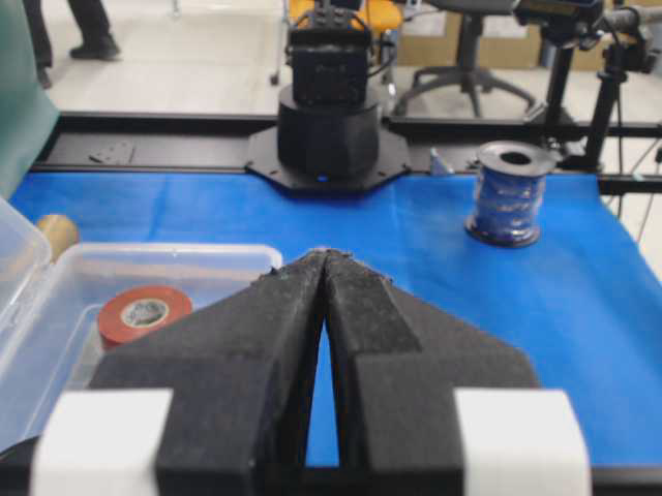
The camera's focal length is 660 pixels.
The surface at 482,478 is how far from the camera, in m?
0.075 meters.
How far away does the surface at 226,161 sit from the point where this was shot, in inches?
34.2 inches.
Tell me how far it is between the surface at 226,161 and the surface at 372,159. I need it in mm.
195 millimeters.
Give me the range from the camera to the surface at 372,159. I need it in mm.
824 millimeters.
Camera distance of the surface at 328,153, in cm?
78.5 centimeters.
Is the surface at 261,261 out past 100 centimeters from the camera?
No.
